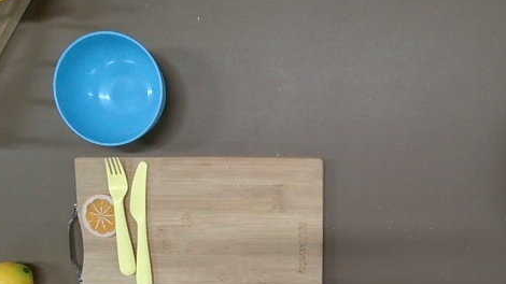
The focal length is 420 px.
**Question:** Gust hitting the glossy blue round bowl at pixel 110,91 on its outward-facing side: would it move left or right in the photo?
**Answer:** Right.

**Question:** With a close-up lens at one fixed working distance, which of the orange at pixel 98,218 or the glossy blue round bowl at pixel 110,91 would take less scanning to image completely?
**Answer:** The orange.

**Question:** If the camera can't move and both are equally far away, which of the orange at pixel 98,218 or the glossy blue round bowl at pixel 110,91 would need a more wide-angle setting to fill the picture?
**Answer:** The glossy blue round bowl.

